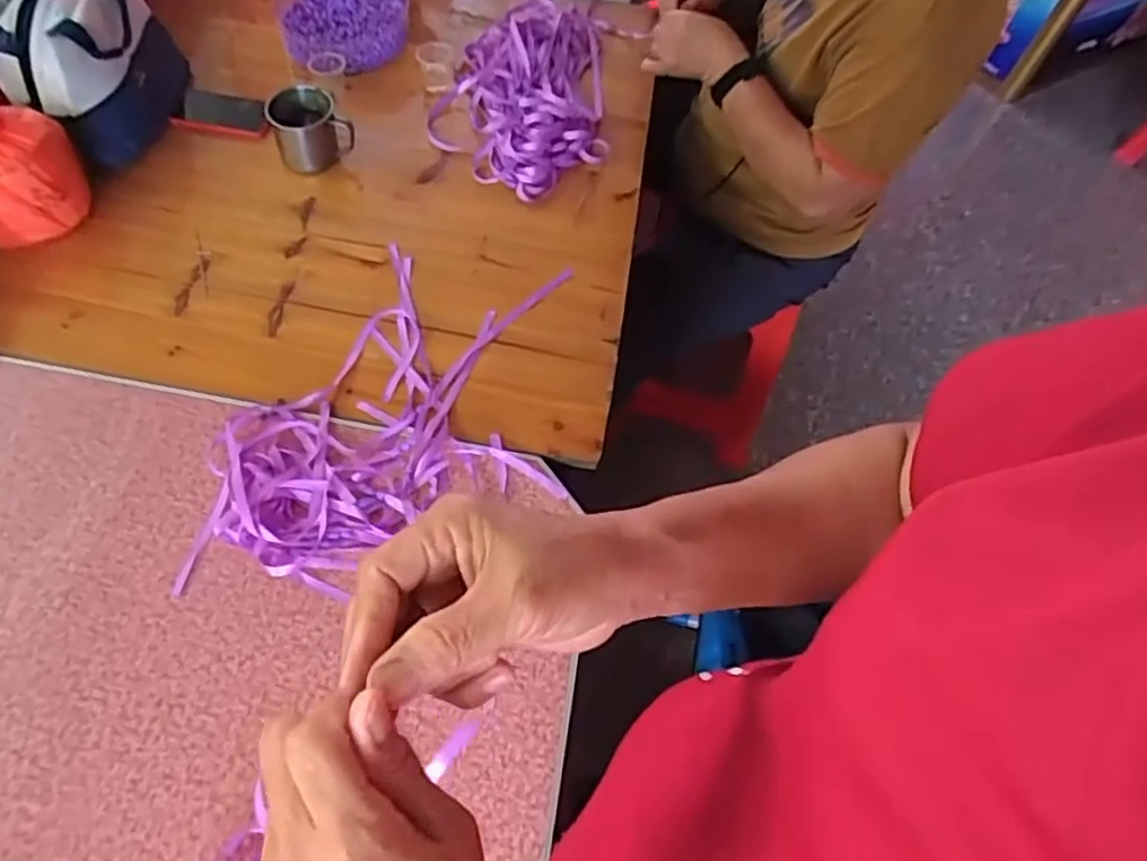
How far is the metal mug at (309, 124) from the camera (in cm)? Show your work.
Edge pixels: (290, 86), (325, 172)
Actual span ≈ 12.3 cm
Span in the image = √((325 − 290)² + (172 − 86)²) = 93 px
Focal length ≈ 740 px
Distance = focal length × actual span ÷ span in the image = 740 × 12.3 ÷ 93 = 97.9 cm
